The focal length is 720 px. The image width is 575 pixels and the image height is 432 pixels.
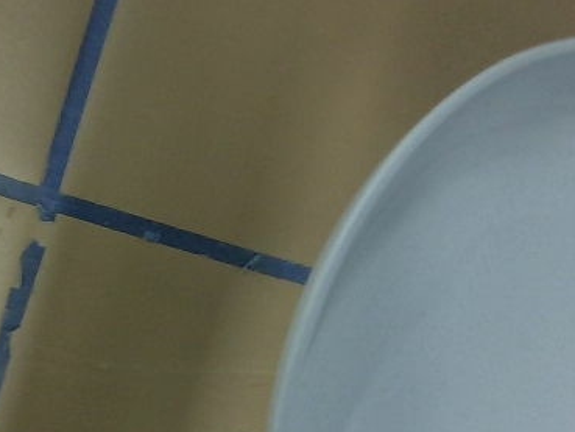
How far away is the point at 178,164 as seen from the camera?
350 millimetres

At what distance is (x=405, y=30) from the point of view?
14.27 inches

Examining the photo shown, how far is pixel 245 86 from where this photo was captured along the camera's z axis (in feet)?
1.149

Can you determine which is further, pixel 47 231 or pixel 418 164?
pixel 47 231

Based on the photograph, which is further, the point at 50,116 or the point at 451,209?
the point at 50,116

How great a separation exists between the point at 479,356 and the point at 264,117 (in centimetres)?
18.2

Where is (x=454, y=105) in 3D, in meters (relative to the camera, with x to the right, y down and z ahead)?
(0.041, -0.028, 0.187)

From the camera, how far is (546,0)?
14.76 inches

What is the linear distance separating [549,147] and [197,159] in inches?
7.39

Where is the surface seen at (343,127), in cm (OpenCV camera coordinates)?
(2.7, -4.4, 36.4)

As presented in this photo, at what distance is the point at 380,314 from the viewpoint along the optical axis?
193 millimetres

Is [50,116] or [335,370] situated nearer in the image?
[335,370]

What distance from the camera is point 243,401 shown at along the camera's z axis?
1.240ft

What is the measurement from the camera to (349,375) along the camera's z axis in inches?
7.48

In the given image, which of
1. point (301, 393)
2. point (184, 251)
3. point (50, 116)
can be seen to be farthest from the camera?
point (184, 251)

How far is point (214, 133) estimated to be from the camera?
1.151 ft

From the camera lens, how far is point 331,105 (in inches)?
14.20

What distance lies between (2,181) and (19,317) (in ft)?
0.223

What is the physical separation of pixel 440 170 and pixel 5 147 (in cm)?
22.2

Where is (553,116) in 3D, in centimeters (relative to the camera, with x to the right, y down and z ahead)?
(7.0, -2.6, 20.0)

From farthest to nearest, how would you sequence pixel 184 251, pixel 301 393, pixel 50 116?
1. pixel 184 251
2. pixel 50 116
3. pixel 301 393

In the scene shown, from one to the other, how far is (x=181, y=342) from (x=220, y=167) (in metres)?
0.092

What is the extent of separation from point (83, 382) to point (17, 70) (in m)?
0.157
